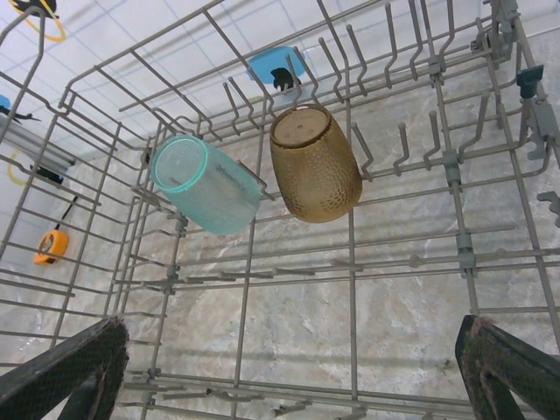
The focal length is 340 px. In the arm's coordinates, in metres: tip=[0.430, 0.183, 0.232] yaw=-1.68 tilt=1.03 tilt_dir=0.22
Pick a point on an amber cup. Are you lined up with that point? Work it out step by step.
Amber cup: at (316, 165)
Where the gripper would land if it went straight down: (426, 372)
Error right in the image ≈ -0.035 m
Error up in the image ≈ 0.136 m
Image right, in the arm's axes = (cos(yaw), sin(yaw)) = (cos(-1.68), sin(-1.68)) = (-0.109, -0.994)
Image up, in the arm's axes = (-sin(yaw), cos(yaw)) = (0.994, -0.109)
Move = error right × image right + error up × image up = -0.035 × (-0.109, -0.994) + 0.136 × (0.994, -0.109) = (0.139, 0.020) m
Target = tip + move = (0.430, 0.183) + (0.139, 0.020) = (0.569, 0.203) m
Length of the move = √(0.139² + 0.020²) = 0.140 m
Lined up (within 0.02 m)? 0.140 ≥ 0.02, so no
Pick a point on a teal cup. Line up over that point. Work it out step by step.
Teal cup: at (205, 185)
Where the gripper would land if it went straight down: (426, 372)
Error right in the image ≈ -0.130 m
Error up in the image ≈ 0.140 m
Image right, in the arm's axes = (cos(yaw), sin(yaw)) = (cos(-1.68), sin(-1.68)) = (-0.109, -0.994)
Image up, in the arm's axes = (-sin(yaw), cos(yaw)) = (0.994, -0.109)
Move = error right × image right + error up × image up = -0.130 × (-0.109, -0.994) + 0.140 × (0.994, -0.109) = (0.153, 0.114) m
Target = tip + move = (0.430, 0.183) + (0.153, 0.114) = (0.583, 0.297) m
Length of the move = √(0.153² + 0.114²) = 0.191 m
Lined up before moving (within 0.02 m)? 0.191 ≥ 0.02, so no
